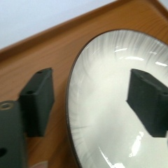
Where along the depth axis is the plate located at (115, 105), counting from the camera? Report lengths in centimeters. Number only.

15.3

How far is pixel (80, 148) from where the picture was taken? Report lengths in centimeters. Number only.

11.3

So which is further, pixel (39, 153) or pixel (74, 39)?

pixel (74, 39)

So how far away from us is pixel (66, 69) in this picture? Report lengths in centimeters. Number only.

14.8

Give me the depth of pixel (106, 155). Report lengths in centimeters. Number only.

12.8

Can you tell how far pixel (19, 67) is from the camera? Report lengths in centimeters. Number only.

13.0

